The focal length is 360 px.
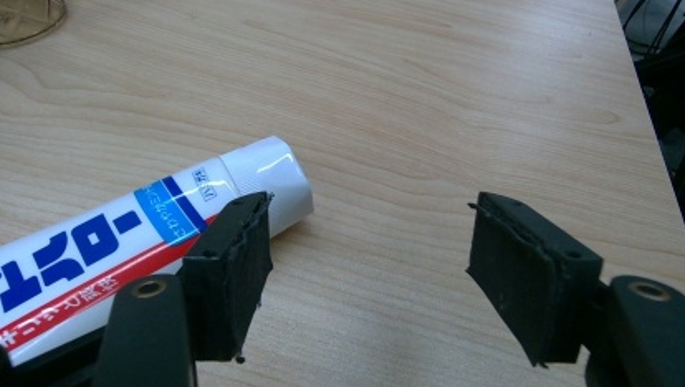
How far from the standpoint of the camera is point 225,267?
0.07 metres

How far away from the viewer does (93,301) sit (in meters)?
0.11

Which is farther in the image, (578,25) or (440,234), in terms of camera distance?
(578,25)

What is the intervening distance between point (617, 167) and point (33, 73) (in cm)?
33.8

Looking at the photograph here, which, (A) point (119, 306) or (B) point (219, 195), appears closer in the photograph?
(A) point (119, 306)

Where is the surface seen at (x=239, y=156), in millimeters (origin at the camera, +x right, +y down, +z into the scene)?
(-39, -14, 135)

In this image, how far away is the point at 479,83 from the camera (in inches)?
9.25

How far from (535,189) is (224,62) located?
0.20 metres

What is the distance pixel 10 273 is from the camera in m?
0.12

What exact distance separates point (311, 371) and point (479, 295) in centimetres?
7.5

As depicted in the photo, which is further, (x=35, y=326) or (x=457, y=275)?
(x=457, y=275)

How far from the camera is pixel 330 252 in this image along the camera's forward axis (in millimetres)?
158

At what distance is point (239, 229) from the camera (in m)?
0.08

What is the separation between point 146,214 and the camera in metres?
0.12

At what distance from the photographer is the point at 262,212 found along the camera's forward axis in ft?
0.29

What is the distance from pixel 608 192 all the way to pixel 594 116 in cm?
6.2

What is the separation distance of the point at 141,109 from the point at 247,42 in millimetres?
85

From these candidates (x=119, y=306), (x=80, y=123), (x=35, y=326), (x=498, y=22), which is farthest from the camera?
(x=498, y=22)

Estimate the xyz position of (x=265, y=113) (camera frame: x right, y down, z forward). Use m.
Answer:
(-0.043, -0.045, 0.203)

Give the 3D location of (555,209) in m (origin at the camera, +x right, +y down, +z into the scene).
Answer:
(0.107, 0.008, 0.181)

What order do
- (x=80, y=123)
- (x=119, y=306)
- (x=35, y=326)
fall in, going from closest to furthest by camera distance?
1. (x=119, y=306)
2. (x=35, y=326)
3. (x=80, y=123)

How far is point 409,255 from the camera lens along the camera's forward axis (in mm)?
160

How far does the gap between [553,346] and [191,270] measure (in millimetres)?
74
